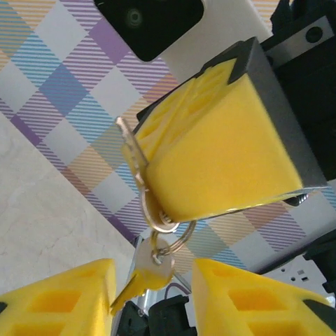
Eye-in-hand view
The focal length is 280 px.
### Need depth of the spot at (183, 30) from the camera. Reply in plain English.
5.2 in.

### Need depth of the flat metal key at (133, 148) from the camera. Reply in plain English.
2.6 in.

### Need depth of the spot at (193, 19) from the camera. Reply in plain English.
5.0 in.

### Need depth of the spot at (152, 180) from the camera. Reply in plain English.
2.6 in.

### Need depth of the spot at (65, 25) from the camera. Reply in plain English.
22.9 in.

